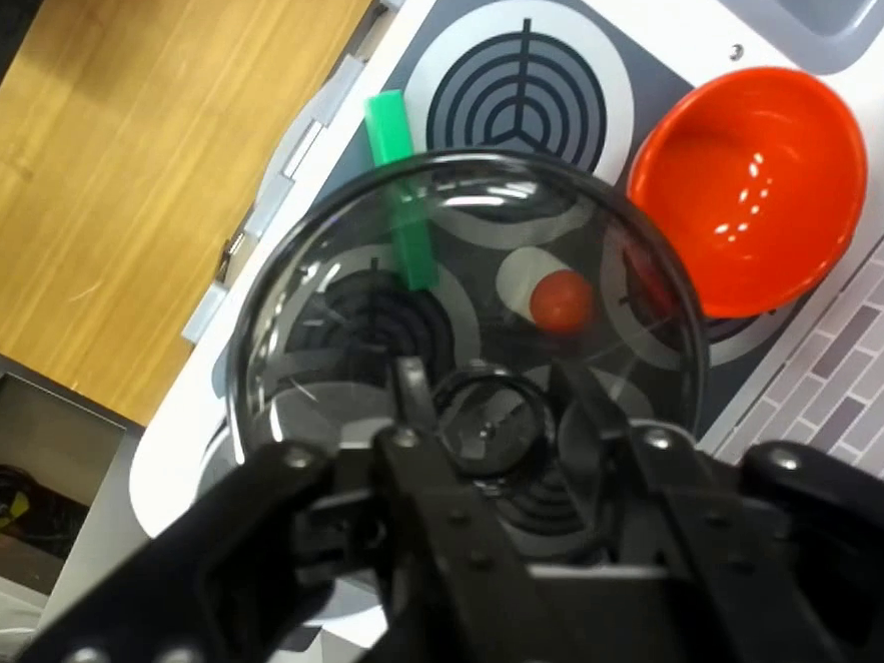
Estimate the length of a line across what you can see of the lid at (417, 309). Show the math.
Actual size ~ 12.2 cm
Edges: (248, 296), (702, 331)
Apparent size = sqrt((702 - 248)**2 + (331 - 296)**2) = 455 px
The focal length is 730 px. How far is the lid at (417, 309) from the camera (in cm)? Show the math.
Distance = focal length * actual size / apparent size = 730 * 12.2 / 455 = 19.6 cm
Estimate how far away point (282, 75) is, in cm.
83.8
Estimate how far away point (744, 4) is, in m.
0.356
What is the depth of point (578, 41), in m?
0.349
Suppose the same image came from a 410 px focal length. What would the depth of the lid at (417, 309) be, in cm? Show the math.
Distance = focal length * actual size / apparent size = 410 * 12.2 / 455 = 11.0 cm
